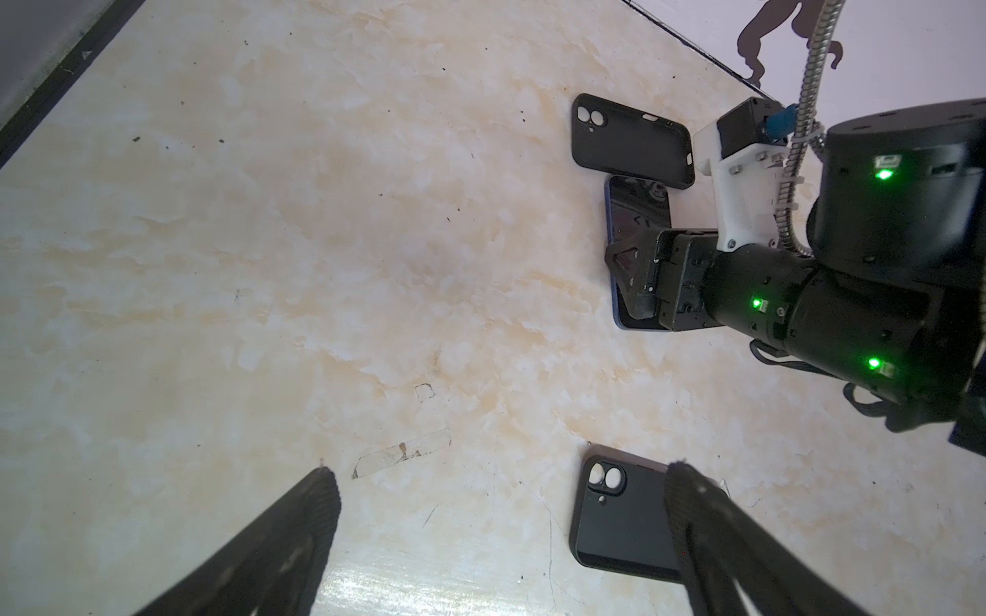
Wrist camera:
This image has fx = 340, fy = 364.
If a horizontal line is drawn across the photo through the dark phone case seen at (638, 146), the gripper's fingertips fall below it.
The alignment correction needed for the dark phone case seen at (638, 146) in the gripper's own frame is 6 inches right and 2 inches up.
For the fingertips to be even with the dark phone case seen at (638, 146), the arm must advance 13 inches.
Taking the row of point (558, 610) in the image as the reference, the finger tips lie above it.
